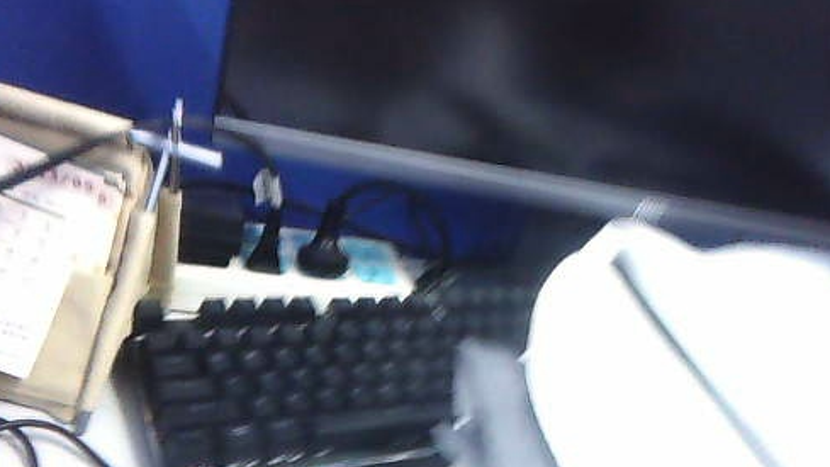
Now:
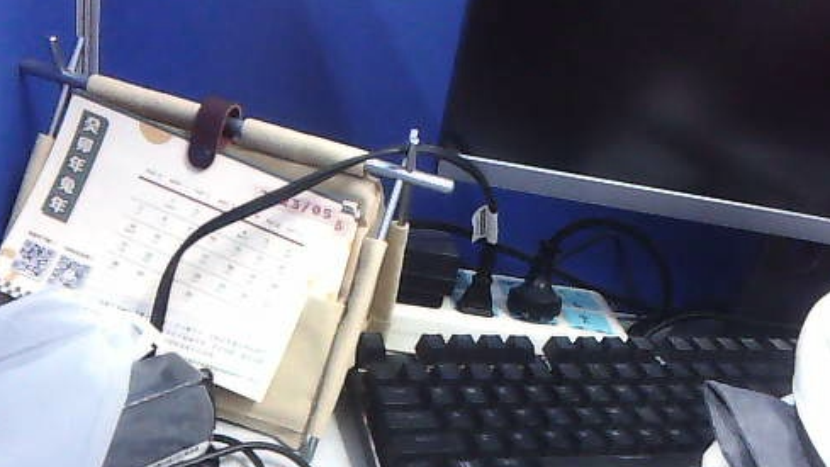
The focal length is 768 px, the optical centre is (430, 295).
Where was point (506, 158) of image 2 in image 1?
[283, 123]
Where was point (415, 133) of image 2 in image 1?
[179, 103]
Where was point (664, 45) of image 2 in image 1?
[430, 21]
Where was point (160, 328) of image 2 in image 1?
out of view
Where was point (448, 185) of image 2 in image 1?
[217, 159]
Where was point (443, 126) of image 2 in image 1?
[218, 91]
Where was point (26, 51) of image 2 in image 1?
out of view
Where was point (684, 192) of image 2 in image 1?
[454, 157]
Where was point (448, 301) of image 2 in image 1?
[236, 260]
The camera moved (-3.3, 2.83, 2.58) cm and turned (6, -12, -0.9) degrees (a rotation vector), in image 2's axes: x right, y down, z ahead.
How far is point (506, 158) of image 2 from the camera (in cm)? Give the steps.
Match in image 1: (283, 123)
Lens distortion: small
Without the rotation = (283, 123) rotated by (-6, 12, 0.9) degrees = (449, 207)
Parallax in x = 449 - 506 = -57 px
Pixels from centre = 449 - 430 = 19 px
Depth = (focal length * move right - pixels from centre * move ahead) / parallax = (768 * (-3.3) - 19 * 2.58) / (-57) = (-2534.4 - 49.02) / (-57) = -2583.42 / (-57) = 45.3 cm
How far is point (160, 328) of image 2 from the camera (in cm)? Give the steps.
Match in image 1: out of view, so can't triangulate
Estimated depth ≈ 38.6 cm
